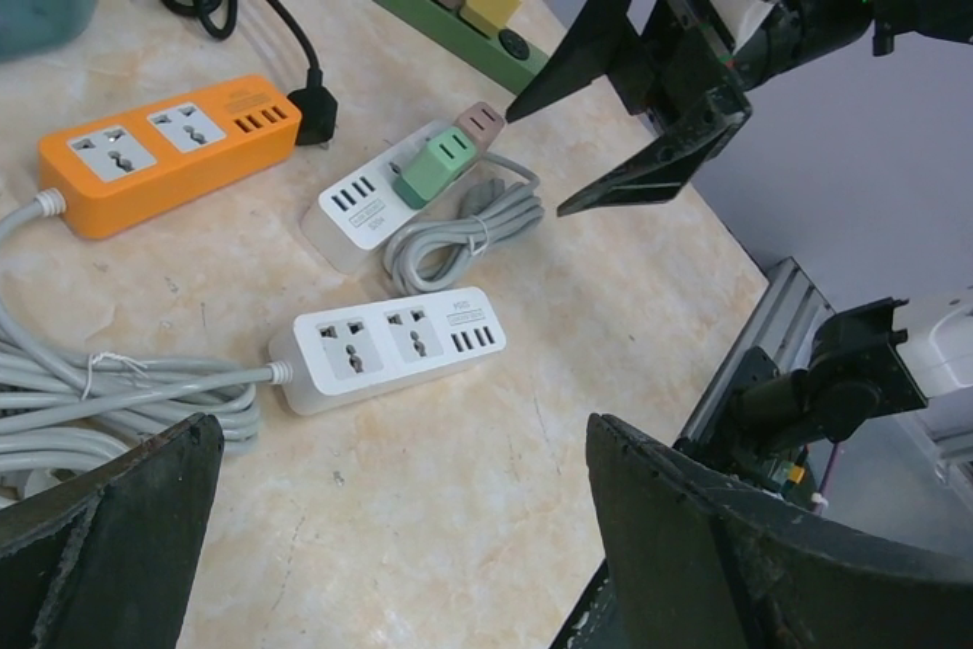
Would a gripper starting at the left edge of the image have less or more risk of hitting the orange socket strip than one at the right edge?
more
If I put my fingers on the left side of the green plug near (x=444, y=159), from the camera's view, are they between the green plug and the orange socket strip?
yes
